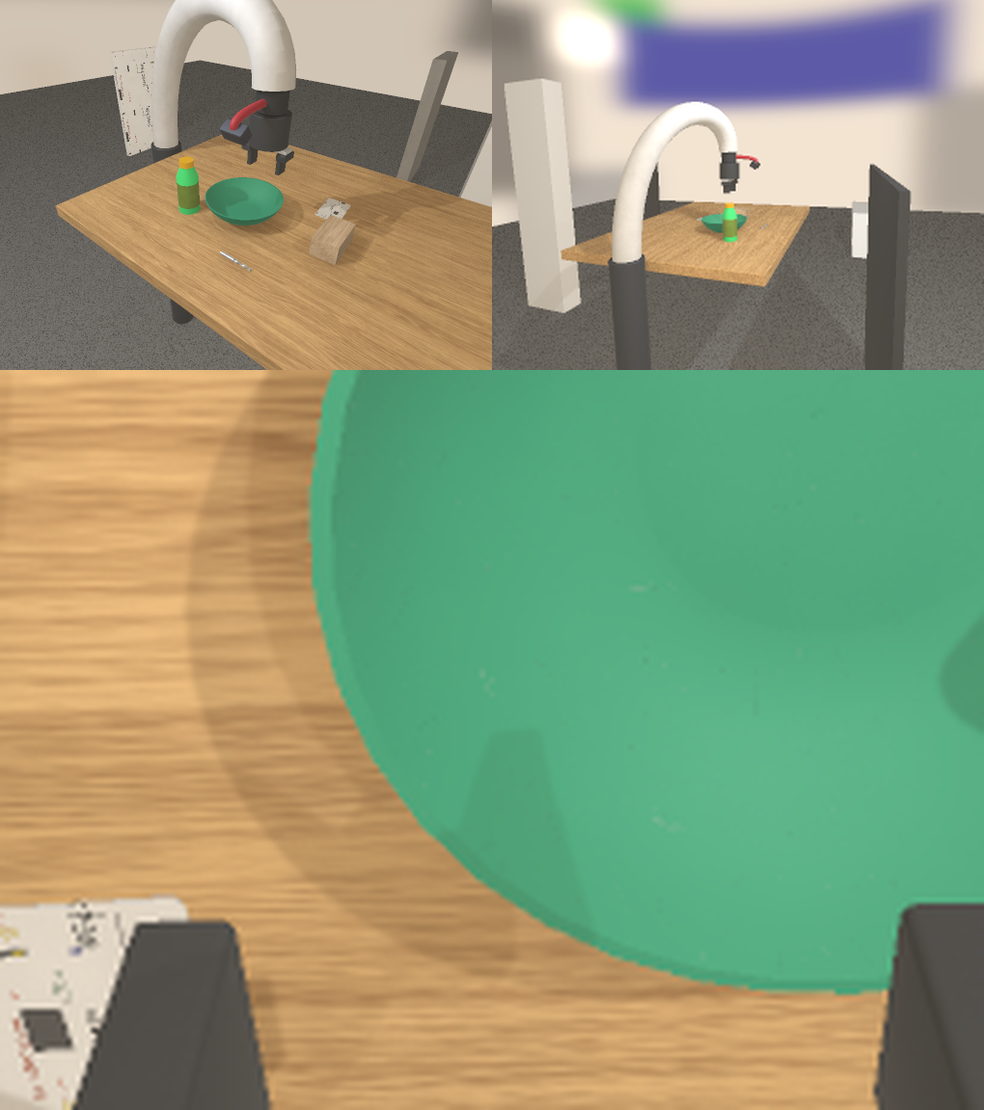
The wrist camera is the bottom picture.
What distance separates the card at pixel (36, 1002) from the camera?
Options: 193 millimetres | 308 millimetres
308 millimetres
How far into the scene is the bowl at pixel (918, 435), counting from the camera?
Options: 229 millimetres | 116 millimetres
229 millimetres
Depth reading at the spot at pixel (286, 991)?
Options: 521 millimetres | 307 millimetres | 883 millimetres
307 millimetres
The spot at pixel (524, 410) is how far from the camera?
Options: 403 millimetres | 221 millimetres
221 millimetres
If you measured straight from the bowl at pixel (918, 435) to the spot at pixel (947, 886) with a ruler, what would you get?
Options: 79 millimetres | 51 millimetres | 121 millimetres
79 millimetres
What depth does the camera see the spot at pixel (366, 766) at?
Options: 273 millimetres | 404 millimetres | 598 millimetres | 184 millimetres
273 millimetres
